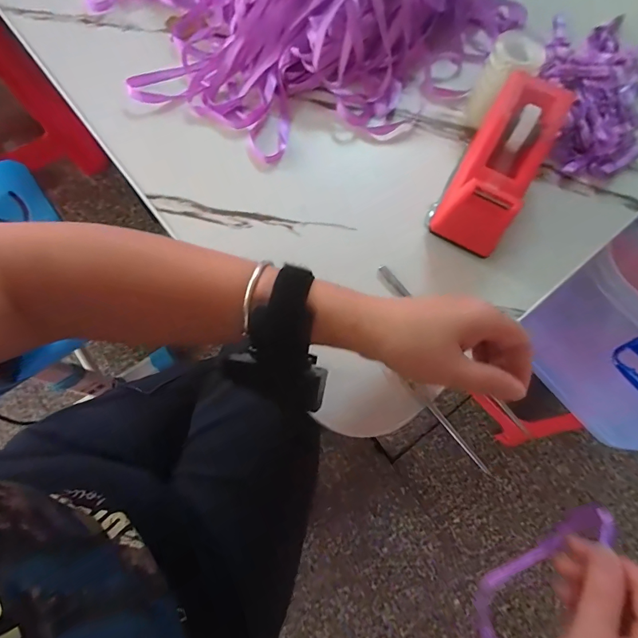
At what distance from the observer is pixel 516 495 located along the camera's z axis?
3.177 feet

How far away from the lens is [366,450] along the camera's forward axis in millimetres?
980

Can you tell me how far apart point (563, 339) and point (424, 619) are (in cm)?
70.0

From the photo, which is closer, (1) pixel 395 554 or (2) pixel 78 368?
(2) pixel 78 368

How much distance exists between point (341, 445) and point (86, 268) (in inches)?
33.82

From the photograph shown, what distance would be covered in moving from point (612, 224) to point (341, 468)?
778mm

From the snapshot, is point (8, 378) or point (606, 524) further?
point (8, 378)

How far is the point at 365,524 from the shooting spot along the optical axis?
3.044ft

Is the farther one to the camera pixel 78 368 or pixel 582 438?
pixel 582 438

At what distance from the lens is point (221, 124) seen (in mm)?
379

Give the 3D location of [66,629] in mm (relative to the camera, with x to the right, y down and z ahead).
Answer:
(-120, 148, 184)

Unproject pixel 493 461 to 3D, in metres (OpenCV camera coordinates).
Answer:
(0.444, 0.363, 0.986)

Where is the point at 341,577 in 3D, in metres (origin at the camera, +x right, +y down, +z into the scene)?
(0.051, 0.595, 0.891)

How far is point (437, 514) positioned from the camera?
0.944 m

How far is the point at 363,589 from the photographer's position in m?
0.886

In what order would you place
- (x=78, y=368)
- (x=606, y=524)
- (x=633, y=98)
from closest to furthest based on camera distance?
(x=606, y=524) < (x=633, y=98) < (x=78, y=368)

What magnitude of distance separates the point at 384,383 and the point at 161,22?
1.448 feet

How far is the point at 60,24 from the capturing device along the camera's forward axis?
406 millimetres

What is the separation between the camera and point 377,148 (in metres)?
0.398

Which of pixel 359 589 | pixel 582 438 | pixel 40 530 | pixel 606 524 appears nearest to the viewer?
pixel 40 530

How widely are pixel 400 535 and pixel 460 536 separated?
0.482 feet

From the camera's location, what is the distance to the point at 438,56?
1.387 ft

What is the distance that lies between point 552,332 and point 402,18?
55.8 cm
